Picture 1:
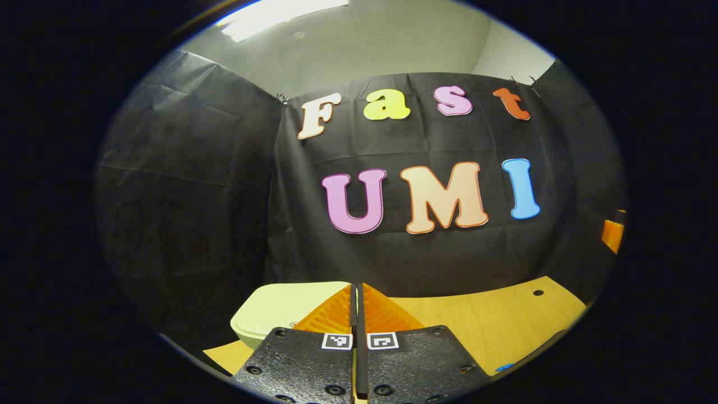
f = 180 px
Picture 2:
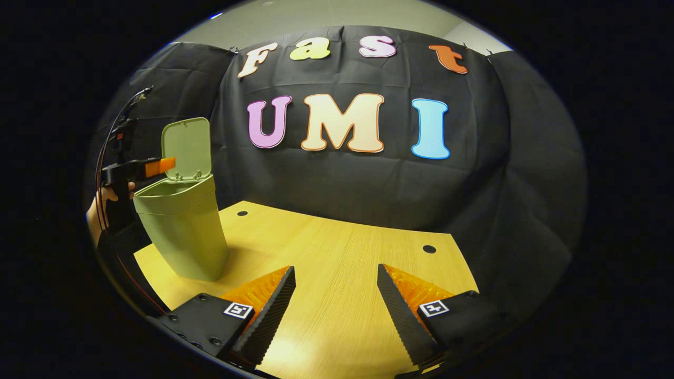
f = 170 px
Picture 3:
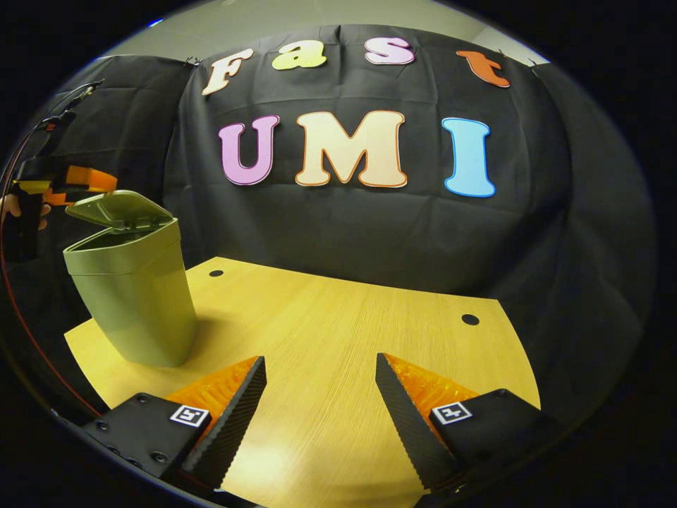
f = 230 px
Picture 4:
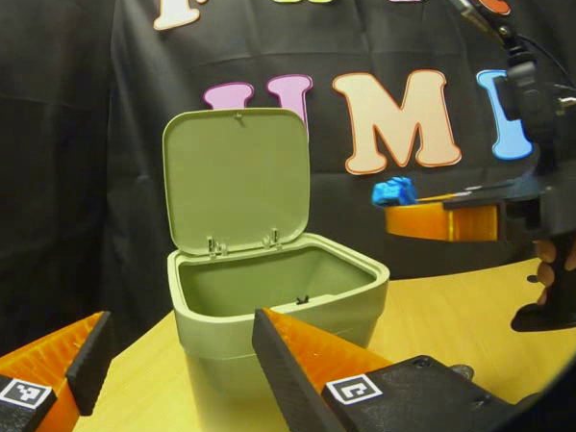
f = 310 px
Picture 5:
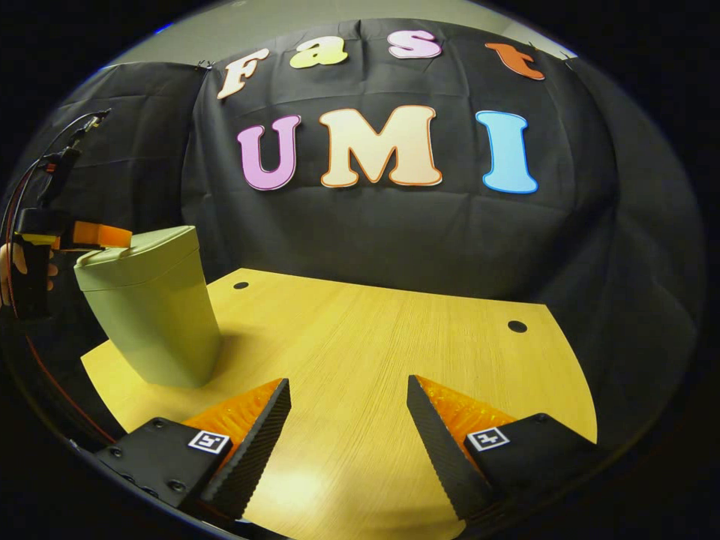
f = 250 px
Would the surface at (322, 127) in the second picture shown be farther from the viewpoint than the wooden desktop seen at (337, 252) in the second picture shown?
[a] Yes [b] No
[a] Yes
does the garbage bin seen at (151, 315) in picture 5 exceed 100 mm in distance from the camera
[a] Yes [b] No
[a] Yes
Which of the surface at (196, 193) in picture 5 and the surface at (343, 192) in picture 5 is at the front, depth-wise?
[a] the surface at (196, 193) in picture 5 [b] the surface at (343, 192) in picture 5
[b] the surface at (343, 192) in picture 5
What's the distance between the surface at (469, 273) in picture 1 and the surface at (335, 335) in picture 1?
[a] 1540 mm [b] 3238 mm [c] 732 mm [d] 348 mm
[c] 732 mm
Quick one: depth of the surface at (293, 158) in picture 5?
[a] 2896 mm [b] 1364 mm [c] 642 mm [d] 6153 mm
[c] 642 mm
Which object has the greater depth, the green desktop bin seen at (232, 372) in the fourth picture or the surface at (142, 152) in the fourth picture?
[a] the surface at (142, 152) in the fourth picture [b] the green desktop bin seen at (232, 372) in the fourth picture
[a] the surface at (142, 152) in the fourth picture
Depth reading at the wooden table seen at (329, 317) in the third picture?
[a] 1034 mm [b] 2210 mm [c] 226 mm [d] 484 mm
[d] 484 mm
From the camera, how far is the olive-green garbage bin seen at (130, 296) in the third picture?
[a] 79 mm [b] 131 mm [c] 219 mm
[c] 219 mm
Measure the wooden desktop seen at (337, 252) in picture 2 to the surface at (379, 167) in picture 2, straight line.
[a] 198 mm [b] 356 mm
[b] 356 mm
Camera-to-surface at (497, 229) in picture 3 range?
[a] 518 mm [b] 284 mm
[a] 518 mm
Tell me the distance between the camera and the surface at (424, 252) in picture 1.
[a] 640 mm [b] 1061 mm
[a] 640 mm
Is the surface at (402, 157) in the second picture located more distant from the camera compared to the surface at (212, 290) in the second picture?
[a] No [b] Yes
[b] Yes
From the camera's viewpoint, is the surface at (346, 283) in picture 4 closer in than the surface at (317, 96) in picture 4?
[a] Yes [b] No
[a] Yes
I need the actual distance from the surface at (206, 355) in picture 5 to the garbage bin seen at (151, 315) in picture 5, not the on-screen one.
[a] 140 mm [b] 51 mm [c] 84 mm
[a] 140 mm
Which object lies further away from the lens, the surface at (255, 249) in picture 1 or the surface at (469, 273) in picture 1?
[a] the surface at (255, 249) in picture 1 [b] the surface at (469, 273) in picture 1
[a] the surface at (255, 249) in picture 1
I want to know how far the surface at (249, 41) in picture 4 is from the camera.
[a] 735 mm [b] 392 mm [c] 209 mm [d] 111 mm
[a] 735 mm
